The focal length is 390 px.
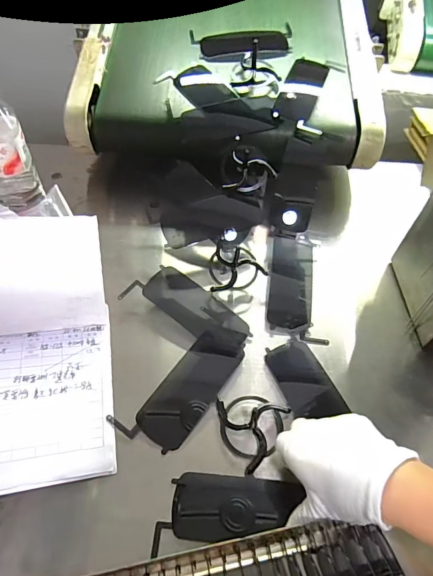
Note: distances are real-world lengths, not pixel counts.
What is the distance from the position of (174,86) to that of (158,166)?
140mm

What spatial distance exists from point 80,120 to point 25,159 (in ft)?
0.400

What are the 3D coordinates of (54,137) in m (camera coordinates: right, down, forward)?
(-0.270, -0.253, 0.656)

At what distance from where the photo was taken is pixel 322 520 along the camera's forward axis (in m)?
0.332

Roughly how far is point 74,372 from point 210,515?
29.4 centimetres

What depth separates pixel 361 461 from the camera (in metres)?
0.302

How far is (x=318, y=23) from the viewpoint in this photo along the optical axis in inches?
27.69

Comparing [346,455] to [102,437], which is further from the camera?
[102,437]

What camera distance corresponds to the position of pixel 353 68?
2.164ft

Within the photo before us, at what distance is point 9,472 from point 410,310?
1.697 feet

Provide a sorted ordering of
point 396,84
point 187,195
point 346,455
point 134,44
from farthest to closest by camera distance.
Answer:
point 396,84 > point 134,44 > point 187,195 > point 346,455

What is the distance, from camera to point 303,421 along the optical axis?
396 millimetres

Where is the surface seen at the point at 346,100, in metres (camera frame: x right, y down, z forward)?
(0.207, -0.298, 0.622)

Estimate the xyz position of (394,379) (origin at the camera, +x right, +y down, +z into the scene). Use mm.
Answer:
(222, 114, 489)

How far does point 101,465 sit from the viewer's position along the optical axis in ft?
1.327

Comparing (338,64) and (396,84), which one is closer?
(338,64)

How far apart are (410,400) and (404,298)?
0.147 metres

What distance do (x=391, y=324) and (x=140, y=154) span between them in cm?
44.8

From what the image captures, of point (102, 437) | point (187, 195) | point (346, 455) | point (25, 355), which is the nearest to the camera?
point (346, 455)

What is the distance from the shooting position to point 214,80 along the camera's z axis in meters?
0.632

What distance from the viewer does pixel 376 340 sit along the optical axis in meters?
0.511

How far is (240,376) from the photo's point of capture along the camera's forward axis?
48.8cm

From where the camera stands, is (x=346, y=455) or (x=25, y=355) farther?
(x=25, y=355)
